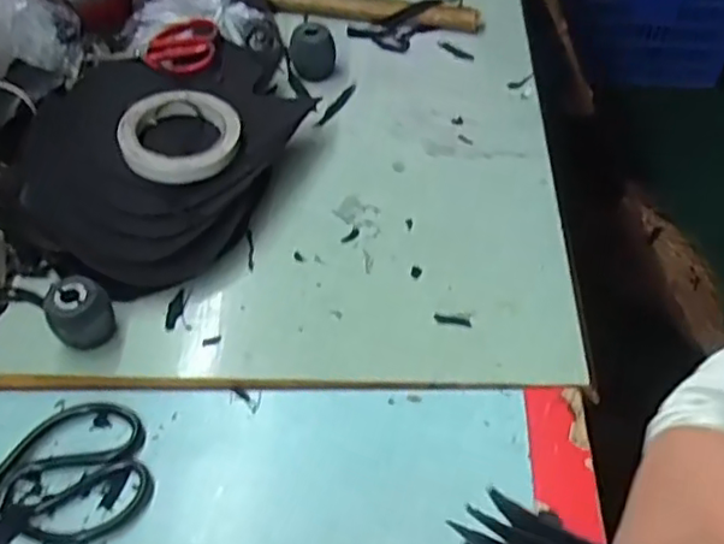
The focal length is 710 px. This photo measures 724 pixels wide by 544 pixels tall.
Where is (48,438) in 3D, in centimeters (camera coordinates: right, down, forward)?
(-23.6, 12.5, 53.7)

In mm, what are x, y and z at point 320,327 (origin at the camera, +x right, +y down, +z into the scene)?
(-34, 45, 581)

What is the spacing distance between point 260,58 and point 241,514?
459mm

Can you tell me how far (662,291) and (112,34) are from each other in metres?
1.049

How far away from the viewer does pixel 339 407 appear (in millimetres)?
546

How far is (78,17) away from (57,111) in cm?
15.5

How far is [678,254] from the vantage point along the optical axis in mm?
1341

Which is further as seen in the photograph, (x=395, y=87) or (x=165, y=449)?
(x=395, y=87)

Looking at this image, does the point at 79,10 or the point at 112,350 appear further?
the point at 79,10

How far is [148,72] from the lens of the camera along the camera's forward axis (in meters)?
0.709

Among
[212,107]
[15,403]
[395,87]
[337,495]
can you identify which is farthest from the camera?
[395,87]

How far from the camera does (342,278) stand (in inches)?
24.03

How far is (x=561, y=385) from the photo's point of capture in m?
0.547

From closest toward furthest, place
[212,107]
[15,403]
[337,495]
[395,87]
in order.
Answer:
[337,495] → [15,403] → [212,107] → [395,87]

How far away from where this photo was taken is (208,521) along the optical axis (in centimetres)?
50.5

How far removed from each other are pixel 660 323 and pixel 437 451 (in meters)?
0.954

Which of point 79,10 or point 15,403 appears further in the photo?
point 79,10

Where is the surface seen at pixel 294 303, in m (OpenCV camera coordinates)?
(-0.057, 0.027, 0.597)

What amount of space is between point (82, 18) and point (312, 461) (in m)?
0.547

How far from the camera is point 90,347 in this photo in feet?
1.853

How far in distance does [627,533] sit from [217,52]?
2.045ft

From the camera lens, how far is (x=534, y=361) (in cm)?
56.0

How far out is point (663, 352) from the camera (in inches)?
51.95
